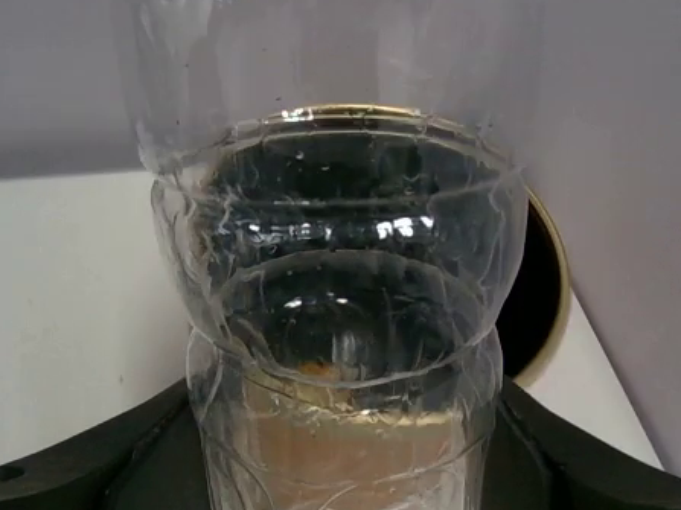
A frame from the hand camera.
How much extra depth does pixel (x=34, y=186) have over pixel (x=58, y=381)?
12.4cm

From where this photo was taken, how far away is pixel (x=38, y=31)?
57.5cm

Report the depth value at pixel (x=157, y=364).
55.6cm

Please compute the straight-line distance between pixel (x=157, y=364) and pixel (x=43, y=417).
10.2cm

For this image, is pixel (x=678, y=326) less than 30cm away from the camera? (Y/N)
N

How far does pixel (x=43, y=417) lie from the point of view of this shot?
51.3cm

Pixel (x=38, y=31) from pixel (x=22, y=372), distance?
31.0cm

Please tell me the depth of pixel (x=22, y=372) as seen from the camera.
53.4cm

